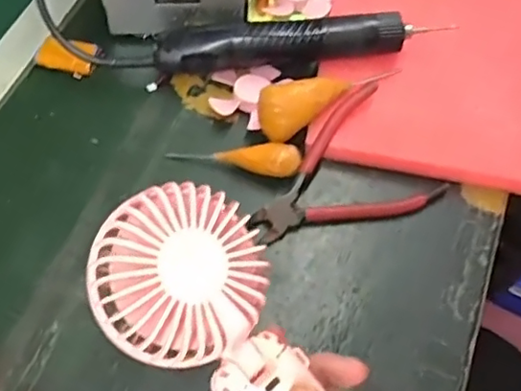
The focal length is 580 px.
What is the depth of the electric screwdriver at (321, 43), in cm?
48.3
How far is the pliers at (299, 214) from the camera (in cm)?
44.2
